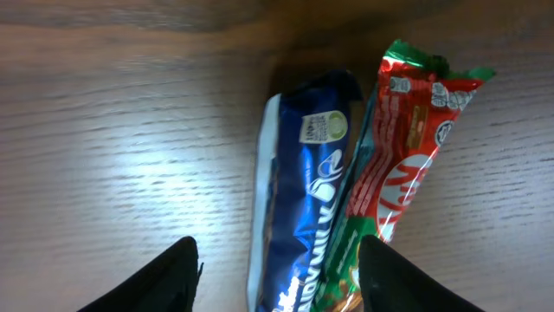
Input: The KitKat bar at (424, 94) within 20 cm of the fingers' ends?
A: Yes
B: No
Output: A: Yes
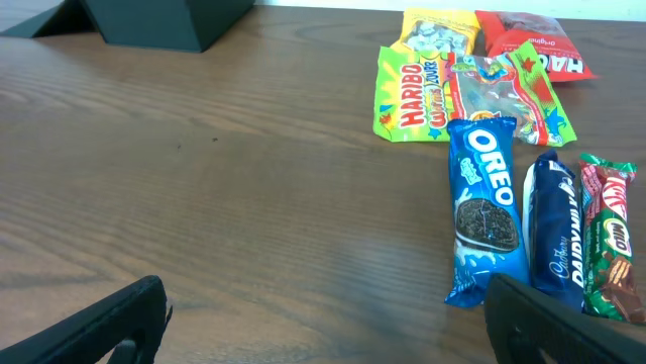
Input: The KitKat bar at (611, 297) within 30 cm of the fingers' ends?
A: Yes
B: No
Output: A: Yes
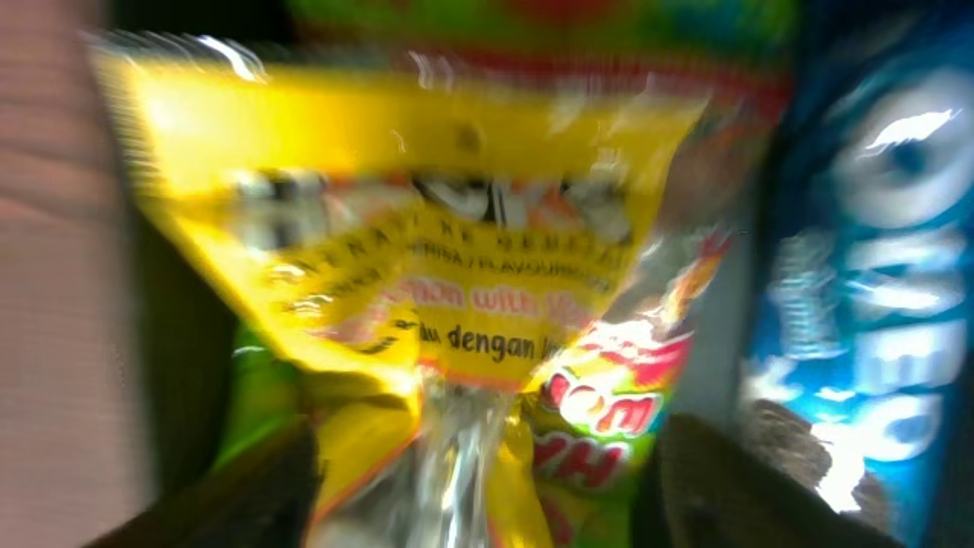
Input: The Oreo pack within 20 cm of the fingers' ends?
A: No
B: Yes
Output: B: Yes
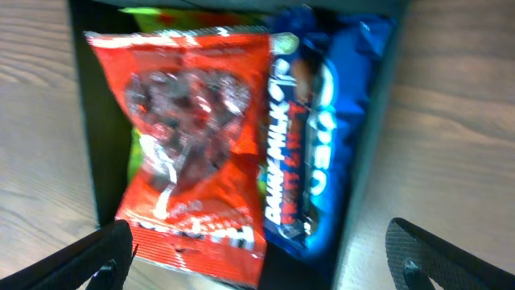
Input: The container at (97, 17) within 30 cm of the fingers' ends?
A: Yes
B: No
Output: A: Yes
